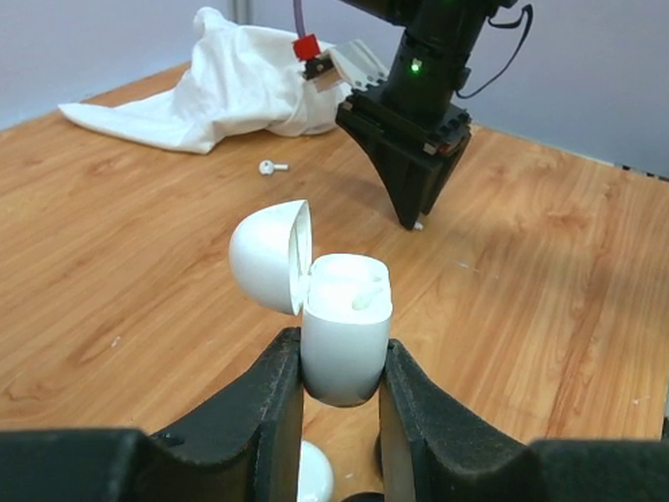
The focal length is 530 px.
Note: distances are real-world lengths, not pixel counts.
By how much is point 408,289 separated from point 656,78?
0.472 metres

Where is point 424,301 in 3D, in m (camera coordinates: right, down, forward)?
(0.073, 0.041, 0.424)

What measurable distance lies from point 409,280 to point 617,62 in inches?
17.77

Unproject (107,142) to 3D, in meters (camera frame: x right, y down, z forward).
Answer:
(-0.256, -0.122, 0.603)

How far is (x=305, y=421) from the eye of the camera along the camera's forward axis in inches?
12.91

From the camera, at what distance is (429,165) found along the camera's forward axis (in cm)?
43.9

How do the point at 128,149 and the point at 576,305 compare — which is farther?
the point at 128,149

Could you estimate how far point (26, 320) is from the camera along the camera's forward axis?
383 millimetres

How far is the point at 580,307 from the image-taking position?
429 mm

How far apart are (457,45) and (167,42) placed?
0.567 m

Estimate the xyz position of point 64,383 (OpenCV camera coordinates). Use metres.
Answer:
(-0.177, 0.087, 0.341)

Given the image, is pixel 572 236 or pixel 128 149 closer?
pixel 572 236

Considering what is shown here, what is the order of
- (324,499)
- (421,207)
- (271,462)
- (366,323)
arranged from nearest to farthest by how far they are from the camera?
(271,462)
(366,323)
(324,499)
(421,207)

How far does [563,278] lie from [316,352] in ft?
1.311

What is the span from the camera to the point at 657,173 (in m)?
0.703

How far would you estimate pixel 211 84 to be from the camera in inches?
24.00

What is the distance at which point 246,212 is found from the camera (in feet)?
1.671

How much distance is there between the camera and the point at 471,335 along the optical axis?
39.7 centimetres

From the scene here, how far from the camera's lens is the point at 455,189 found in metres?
0.567

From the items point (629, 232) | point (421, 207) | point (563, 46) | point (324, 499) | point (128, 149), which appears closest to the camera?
point (324, 499)

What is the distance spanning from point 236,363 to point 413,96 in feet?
0.805

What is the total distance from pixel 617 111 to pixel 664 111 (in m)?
0.054

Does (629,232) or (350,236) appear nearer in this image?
(350,236)
